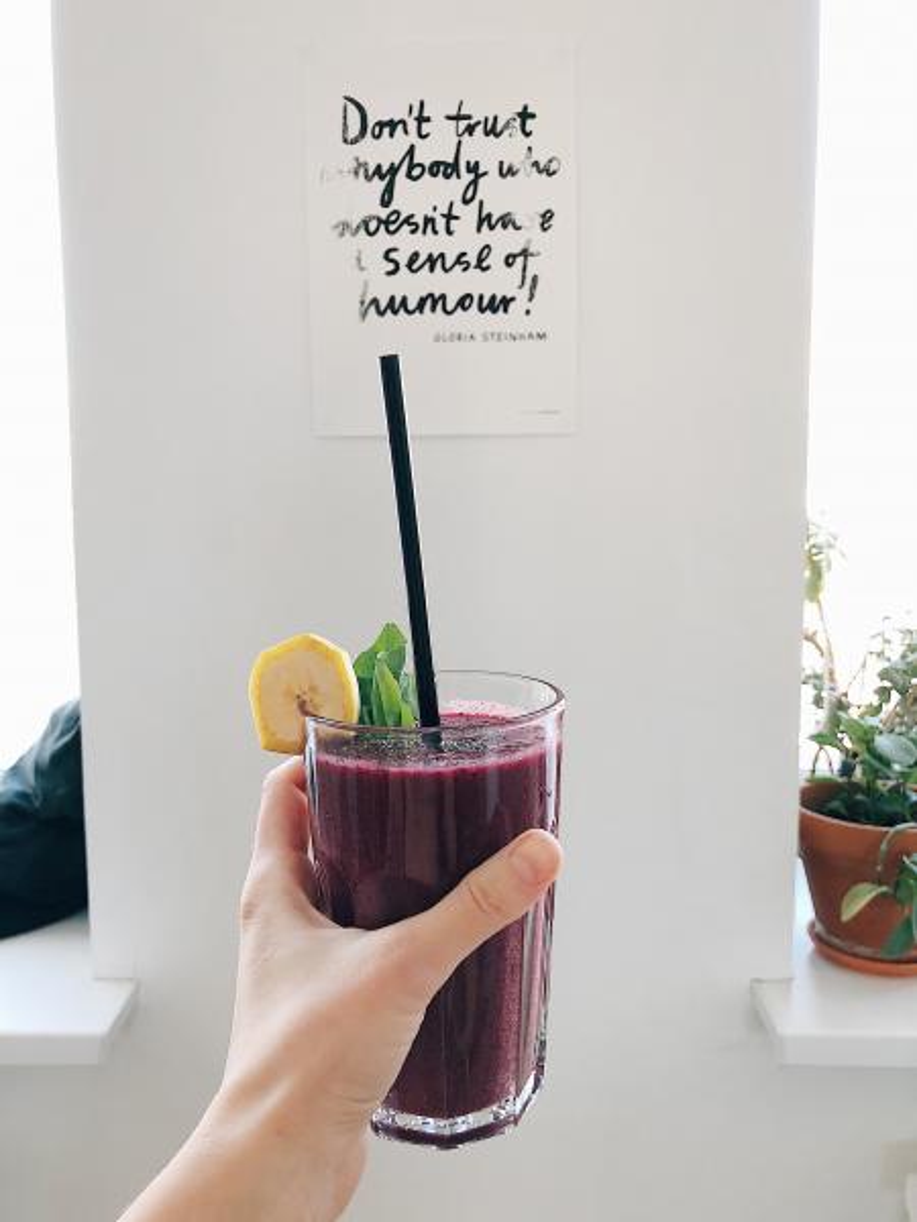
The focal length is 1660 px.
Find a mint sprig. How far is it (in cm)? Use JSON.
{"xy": [386, 681], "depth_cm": 52.6}
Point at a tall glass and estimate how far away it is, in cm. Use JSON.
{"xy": [424, 854], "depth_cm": 51.1}
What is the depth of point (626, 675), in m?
0.70
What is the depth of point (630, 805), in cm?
71.1
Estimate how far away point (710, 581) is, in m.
0.70
